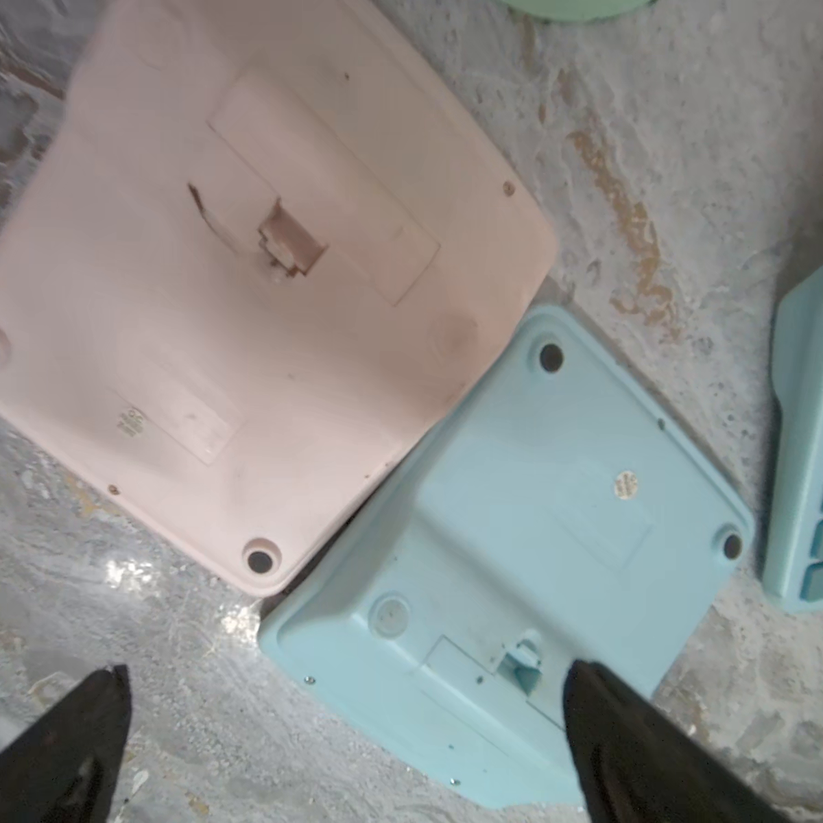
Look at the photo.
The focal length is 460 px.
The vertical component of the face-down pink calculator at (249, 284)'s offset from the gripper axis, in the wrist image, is 6.6 centimeters up.
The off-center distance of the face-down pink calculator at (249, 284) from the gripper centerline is 2.2 centimeters to the left.
